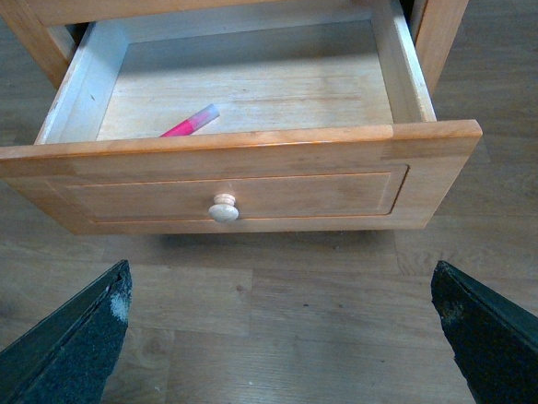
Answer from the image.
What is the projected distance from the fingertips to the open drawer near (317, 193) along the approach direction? 7.1 inches
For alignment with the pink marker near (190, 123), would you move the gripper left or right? left
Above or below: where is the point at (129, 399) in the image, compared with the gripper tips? below
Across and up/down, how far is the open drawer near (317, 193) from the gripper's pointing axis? right 2.0 inches, down 3.3 inches
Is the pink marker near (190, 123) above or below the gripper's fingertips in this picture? above
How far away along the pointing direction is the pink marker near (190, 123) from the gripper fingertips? 12.1 inches
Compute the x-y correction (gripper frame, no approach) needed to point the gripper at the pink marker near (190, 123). left 2.7 inches, down 2.8 inches
